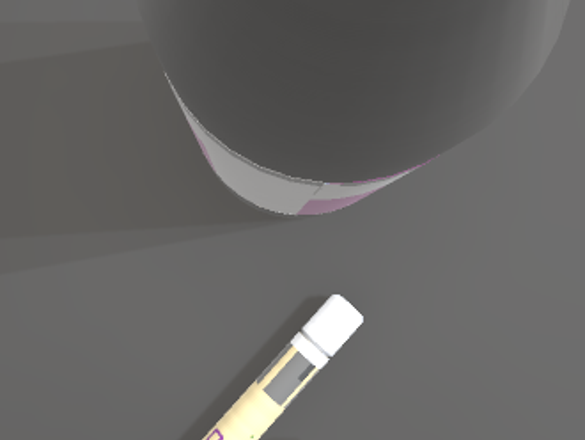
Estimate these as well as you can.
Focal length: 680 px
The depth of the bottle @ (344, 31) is 2.2 in.
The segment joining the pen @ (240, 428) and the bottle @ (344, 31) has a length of 4.7 in.
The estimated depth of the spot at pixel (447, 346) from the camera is 6.7 in.
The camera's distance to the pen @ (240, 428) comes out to 6.2 in.
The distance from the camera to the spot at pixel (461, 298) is 6.7 in.
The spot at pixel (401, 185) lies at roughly 6.8 in from the camera.
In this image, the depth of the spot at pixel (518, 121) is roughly 6.9 in.
